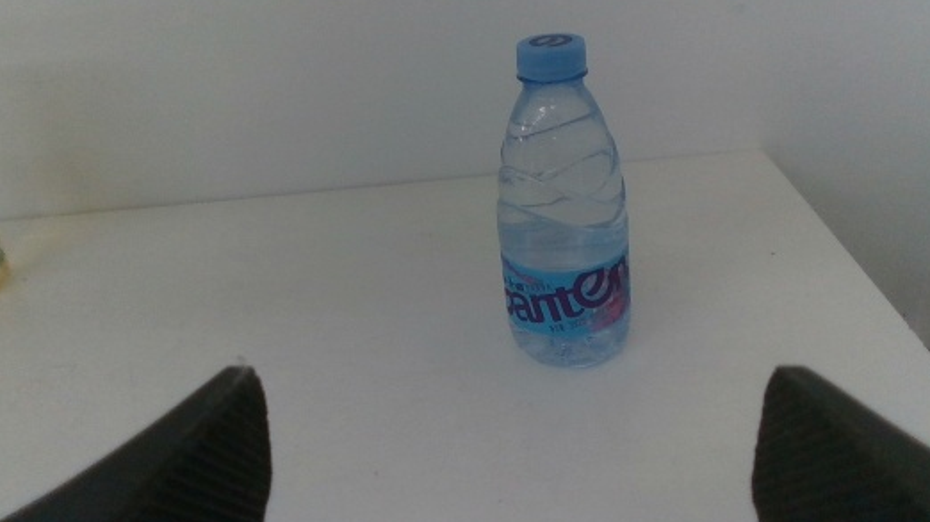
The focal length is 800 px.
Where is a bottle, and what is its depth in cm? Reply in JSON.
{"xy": [563, 220], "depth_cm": 37.2}
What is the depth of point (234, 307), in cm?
50.4
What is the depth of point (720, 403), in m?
0.38
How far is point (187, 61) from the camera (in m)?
0.61
